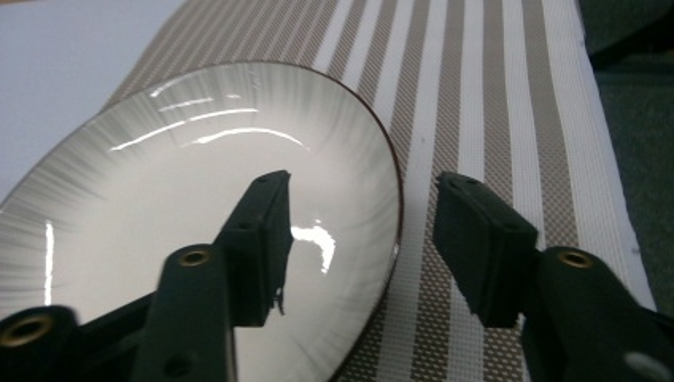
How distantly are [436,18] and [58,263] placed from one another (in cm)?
25.2

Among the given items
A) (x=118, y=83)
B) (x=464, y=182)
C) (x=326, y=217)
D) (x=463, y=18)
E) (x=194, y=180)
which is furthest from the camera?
(x=118, y=83)

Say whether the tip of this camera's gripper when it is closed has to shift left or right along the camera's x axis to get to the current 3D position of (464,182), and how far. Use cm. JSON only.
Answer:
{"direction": "right", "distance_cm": 2.6}

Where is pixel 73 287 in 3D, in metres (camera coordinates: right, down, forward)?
(-0.123, 0.045, 0.160)

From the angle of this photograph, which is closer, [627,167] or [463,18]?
[463,18]

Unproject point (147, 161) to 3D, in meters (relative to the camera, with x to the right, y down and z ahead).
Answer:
(-0.107, -0.017, 0.196)

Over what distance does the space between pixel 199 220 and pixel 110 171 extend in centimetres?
6.8

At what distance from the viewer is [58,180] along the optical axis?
17.3cm

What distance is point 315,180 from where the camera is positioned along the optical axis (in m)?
0.165

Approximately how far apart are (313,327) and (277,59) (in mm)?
172

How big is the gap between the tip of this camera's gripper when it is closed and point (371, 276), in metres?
0.027

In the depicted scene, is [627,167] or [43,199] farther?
[627,167]

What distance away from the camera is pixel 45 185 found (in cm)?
16.9

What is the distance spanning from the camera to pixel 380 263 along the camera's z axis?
12.5cm

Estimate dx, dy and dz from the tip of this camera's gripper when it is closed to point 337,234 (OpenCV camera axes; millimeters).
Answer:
(-8, 10, 34)

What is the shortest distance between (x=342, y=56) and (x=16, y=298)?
0.669ft

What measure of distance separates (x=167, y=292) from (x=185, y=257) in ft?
0.037

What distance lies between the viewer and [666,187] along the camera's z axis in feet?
2.583

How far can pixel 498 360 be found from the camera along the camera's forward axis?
0.111m

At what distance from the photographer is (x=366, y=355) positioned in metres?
0.119

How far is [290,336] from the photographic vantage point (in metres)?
0.127

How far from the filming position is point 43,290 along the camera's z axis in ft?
0.523

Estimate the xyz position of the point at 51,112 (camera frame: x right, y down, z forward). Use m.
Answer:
(-0.210, -0.059, 0.252)

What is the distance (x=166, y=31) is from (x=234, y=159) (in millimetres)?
176

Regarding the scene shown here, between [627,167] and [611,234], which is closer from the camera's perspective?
[611,234]

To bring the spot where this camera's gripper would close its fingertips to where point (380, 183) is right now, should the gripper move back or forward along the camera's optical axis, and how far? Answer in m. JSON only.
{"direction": "forward", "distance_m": 0.028}

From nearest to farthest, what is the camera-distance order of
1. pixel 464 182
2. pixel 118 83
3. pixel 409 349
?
pixel 464 182 → pixel 409 349 → pixel 118 83
